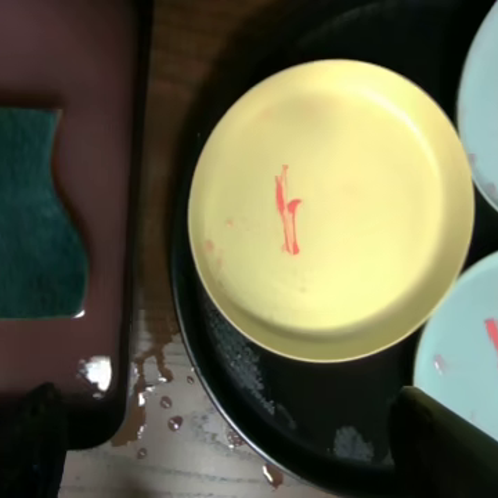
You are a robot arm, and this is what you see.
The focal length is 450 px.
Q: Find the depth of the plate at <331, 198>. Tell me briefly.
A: 29.4 cm.
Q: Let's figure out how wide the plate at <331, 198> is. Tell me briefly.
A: Probably around 18.6 cm.
